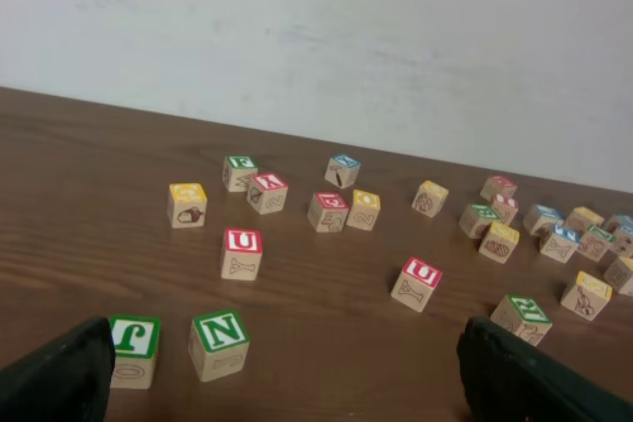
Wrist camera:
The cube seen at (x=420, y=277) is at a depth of 13.8 in.
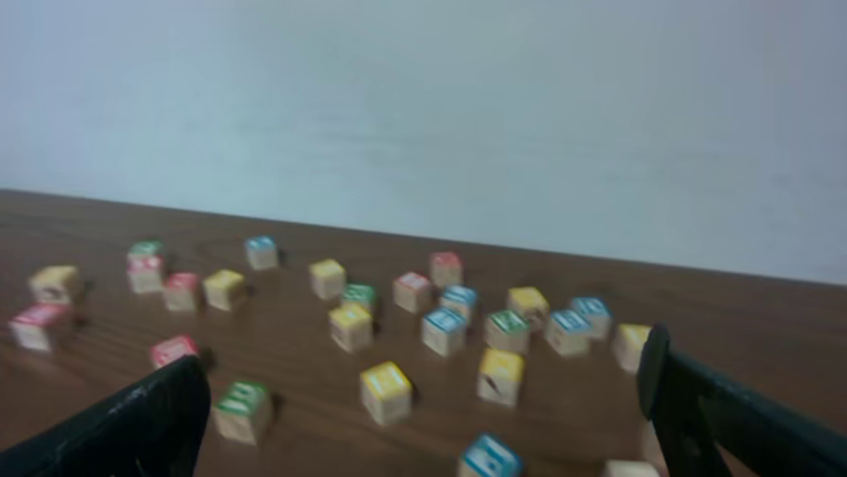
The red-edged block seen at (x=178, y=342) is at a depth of 14.9 in.
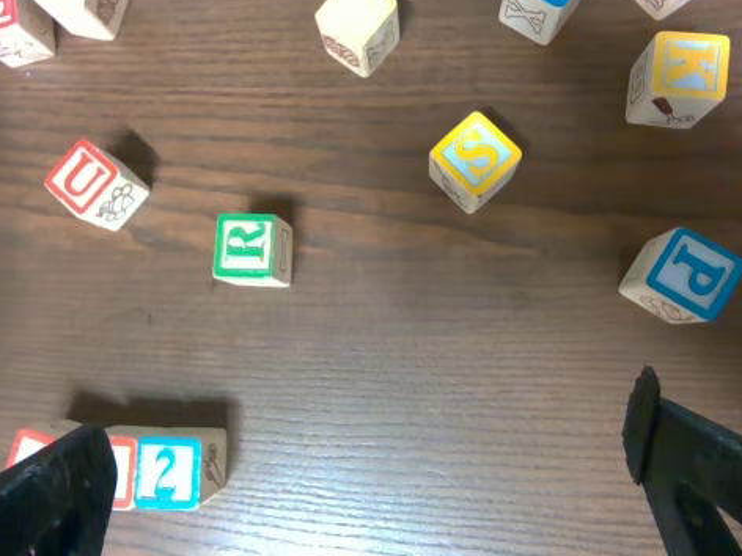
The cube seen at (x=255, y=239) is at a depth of 9.1 in.
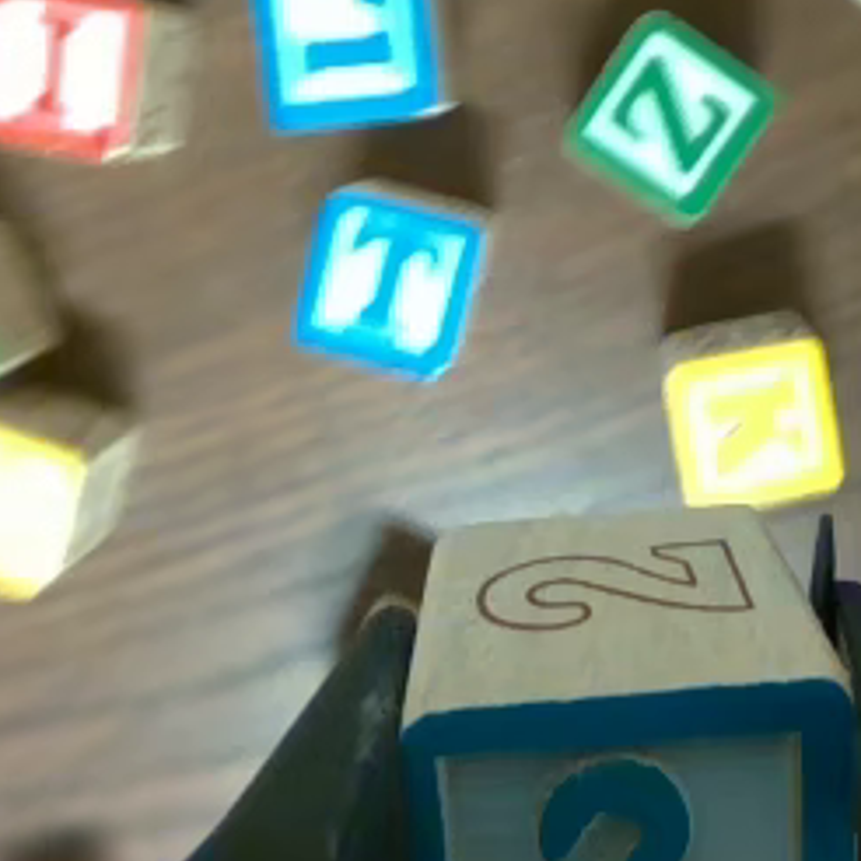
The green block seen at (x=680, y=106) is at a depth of 8.3 in.
